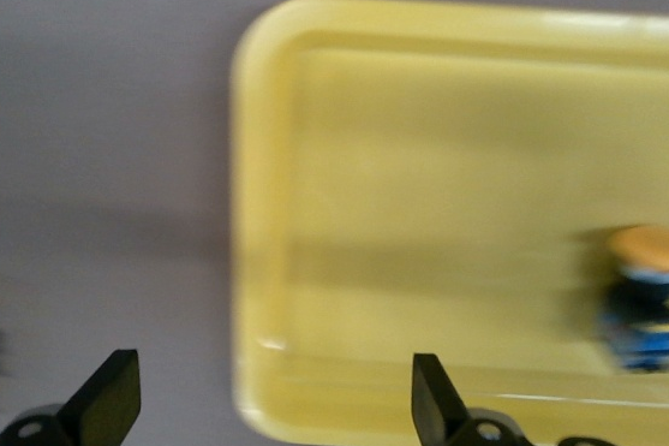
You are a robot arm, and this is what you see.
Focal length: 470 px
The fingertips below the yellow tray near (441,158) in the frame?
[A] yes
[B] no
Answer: A
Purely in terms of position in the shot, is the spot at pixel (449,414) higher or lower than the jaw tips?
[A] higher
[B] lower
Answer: B
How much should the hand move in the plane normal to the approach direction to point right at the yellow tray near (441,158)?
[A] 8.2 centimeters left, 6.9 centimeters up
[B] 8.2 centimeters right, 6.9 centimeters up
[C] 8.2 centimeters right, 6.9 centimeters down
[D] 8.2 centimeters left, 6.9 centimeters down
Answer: B
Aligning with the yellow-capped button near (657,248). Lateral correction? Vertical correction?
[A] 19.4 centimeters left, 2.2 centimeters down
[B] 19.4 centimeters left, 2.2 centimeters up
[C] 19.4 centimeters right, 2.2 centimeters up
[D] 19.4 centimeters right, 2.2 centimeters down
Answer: C
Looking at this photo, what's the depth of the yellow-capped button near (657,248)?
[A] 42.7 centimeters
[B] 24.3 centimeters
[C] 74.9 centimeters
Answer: B
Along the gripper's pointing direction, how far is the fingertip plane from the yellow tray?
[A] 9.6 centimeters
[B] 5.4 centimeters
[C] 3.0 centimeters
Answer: A
